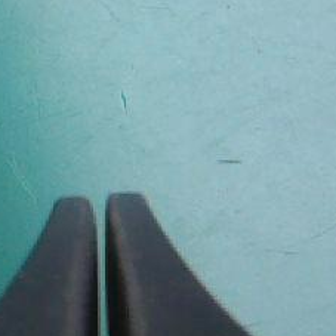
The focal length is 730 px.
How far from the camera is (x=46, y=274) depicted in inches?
3.64

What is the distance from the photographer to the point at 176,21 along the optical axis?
316 millimetres

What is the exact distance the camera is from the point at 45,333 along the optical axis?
3.15 inches

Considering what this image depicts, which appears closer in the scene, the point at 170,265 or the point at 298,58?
the point at 170,265

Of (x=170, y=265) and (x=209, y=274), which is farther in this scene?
(x=209, y=274)

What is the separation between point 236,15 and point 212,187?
0.077m

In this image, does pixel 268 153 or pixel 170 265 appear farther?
pixel 268 153

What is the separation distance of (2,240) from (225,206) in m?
0.088

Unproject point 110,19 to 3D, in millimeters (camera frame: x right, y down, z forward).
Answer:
(-25, -65, 315)

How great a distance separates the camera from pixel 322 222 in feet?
0.960

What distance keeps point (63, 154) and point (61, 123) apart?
0.014 meters

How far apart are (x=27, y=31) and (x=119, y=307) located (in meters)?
0.238

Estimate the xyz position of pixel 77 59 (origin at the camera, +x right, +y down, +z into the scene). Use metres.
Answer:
(-0.039, -0.046, 0.310)

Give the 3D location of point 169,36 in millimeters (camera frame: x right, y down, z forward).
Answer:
(1, -57, 314)

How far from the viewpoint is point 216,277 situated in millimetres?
287

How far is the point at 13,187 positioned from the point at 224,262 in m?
0.087

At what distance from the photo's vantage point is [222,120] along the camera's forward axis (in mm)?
303

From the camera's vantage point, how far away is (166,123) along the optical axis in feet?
0.995

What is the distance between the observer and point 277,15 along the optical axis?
31.6 centimetres

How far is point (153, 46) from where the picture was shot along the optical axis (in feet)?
1.025

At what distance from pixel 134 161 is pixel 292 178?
62 millimetres
